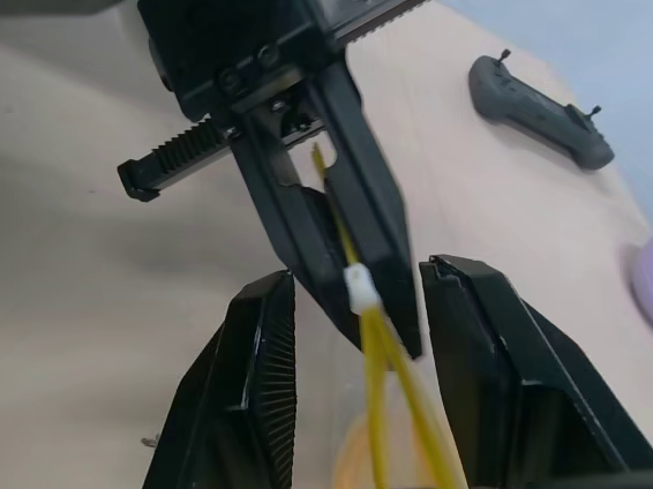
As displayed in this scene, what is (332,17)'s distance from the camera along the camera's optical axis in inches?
4.32

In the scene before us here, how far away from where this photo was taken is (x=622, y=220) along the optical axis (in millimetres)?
514

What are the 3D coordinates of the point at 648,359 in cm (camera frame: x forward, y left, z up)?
(39.6, -27.9, -10.0)

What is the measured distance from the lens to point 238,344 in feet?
0.23

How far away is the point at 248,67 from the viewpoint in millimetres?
107

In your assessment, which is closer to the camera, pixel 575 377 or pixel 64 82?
pixel 575 377

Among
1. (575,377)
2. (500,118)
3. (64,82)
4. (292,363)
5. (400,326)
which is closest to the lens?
(575,377)

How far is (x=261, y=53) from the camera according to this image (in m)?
0.10

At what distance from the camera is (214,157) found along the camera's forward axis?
0.477ft

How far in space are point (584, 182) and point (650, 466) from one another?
0.54 meters

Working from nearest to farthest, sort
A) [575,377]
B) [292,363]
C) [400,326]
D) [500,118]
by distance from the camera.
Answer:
[575,377], [292,363], [400,326], [500,118]

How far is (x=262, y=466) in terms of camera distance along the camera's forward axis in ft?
0.22

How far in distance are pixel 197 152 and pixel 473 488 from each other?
115mm

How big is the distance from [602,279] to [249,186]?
0.41 meters

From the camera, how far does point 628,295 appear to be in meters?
0.43

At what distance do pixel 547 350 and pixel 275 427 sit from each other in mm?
42

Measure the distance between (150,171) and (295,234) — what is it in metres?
0.06

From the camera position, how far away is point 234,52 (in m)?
0.11

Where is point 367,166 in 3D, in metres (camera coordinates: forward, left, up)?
(0.115, -0.010, 0.020)

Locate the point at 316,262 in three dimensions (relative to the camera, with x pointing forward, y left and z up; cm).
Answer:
(11.9, 0.3, -0.5)

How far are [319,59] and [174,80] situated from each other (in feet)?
0.12

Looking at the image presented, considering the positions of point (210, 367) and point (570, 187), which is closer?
point (210, 367)

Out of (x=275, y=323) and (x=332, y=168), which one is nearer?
(x=275, y=323)
